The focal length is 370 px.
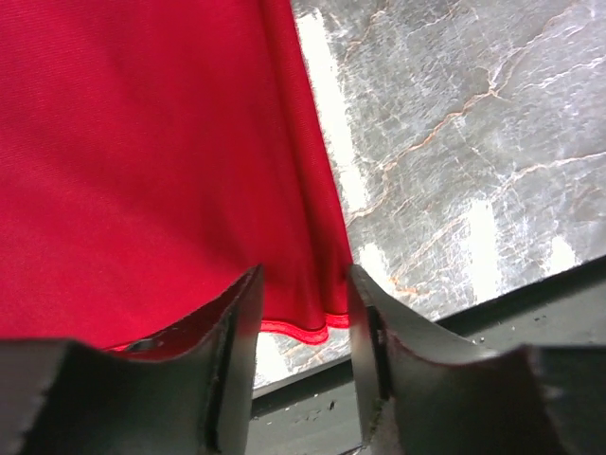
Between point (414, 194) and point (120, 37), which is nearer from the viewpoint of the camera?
point (120, 37)

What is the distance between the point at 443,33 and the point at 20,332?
0.202 m

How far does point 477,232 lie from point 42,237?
0.186 metres

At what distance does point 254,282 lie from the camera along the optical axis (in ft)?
0.406

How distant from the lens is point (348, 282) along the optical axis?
0.445ft

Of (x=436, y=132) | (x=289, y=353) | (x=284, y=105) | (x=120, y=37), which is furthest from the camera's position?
(x=289, y=353)

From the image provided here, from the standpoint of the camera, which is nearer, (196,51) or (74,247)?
(196,51)

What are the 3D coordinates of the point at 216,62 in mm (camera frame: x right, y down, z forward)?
(-29, -53, 118)

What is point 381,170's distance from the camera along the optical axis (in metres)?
0.153

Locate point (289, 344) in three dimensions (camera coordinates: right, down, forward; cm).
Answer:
(-1.0, 5.9, 19.1)

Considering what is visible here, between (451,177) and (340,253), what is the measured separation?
59mm

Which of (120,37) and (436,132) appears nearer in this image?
(120,37)

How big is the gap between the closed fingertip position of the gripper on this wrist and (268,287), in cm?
2.1

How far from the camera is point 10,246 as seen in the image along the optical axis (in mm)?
132

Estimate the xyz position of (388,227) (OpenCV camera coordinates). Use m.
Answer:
(0.036, 0.000, 0.168)

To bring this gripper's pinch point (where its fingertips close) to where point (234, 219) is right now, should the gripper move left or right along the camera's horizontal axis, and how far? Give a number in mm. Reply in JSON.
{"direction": "left", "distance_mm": 27}

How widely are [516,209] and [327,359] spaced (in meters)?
0.124

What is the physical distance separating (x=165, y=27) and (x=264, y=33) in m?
0.030

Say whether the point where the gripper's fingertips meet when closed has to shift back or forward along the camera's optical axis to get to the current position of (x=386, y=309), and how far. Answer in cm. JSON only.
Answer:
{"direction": "back", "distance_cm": 5.1}

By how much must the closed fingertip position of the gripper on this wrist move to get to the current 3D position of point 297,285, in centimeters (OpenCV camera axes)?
(-0.3, 0.6, 1.2)

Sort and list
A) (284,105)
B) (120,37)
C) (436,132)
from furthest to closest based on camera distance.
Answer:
(436,132), (284,105), (120,37)

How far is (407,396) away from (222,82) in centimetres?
10.7

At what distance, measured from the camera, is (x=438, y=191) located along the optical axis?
16.4 centimetres

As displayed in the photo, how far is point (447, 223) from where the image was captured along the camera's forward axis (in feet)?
0.571

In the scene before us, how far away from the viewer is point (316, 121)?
135mm

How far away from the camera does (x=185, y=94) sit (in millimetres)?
120

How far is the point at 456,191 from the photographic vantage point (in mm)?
166
